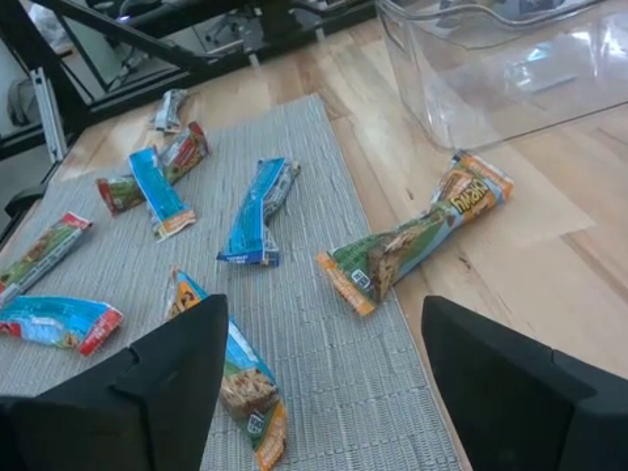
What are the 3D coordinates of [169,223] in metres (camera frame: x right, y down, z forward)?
(-0.128, -0.011, 0.367)

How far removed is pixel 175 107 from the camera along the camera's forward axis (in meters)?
0.598

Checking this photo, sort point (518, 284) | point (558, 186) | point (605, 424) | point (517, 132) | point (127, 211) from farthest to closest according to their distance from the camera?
point (127, 211) → point (517, 132) → point (558, 186) → point (518, 284) → point (605, 424)

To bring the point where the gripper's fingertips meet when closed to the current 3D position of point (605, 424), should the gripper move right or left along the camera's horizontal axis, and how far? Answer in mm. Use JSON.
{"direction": "right", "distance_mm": 33}

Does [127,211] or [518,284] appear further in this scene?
[127,211]

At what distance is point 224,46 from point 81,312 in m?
0.537

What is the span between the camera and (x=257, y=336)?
256mm

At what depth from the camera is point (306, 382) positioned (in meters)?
0.224

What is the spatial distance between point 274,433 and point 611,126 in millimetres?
309

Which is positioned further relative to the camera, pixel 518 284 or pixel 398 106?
pixel 398 106

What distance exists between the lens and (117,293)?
32.3 cm

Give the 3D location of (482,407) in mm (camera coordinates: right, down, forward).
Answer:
(32, 32, 82)

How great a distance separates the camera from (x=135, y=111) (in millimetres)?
662

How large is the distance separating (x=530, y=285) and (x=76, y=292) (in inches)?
13.02

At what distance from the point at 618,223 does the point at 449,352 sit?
213 millimetres

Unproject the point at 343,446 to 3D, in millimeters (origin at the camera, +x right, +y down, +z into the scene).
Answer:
(13, 97, 194)

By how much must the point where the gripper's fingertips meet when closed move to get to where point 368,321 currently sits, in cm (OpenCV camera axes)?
(2.7, 3.0, 13.4)

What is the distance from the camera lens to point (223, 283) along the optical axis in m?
0.300

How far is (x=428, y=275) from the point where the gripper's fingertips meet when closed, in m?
0.160

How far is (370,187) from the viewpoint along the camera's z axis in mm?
337

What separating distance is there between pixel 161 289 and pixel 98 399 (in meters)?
0.274

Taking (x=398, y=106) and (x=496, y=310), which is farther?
(x=398, y=106)

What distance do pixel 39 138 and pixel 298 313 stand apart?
644mm

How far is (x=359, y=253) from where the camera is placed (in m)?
0.249

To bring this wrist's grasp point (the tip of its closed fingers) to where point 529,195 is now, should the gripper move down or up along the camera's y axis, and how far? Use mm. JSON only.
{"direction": "up", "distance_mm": 45}

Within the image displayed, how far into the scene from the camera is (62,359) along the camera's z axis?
0.282 meters

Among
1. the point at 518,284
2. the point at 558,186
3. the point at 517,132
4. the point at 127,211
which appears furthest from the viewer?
the point at 127,211
